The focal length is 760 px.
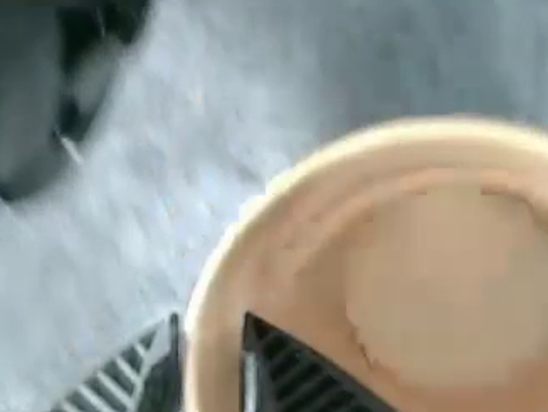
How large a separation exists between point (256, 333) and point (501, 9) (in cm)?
9.7

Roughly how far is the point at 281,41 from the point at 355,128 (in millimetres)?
29

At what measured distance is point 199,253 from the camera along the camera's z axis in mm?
229

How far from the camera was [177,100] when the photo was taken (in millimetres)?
210

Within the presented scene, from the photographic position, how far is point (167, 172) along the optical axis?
221 mm

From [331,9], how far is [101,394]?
115 millimetres

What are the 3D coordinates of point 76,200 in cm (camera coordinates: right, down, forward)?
(-6.2, -0.2, 23.6)

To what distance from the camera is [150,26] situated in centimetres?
20.3

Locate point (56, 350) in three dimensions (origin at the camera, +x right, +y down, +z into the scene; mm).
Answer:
(-77, 51, 268)

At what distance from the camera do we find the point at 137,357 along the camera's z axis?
0.117 metres

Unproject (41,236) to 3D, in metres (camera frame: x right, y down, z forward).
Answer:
(-0.076, 0.010, 0.248)

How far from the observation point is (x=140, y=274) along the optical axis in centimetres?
24.0

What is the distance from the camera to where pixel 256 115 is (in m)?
0.204

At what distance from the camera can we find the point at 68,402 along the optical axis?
10.4 cm

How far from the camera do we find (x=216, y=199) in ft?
0.719
